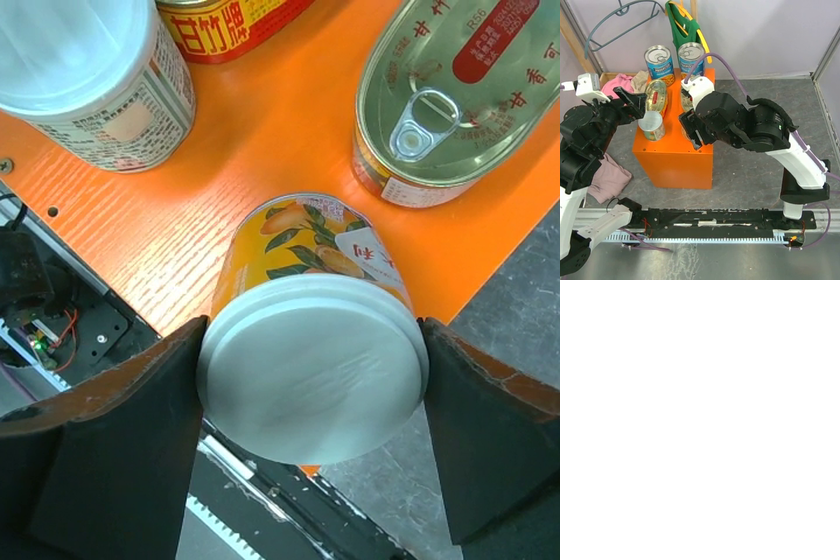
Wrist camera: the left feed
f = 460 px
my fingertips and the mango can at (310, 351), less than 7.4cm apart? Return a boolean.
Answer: true
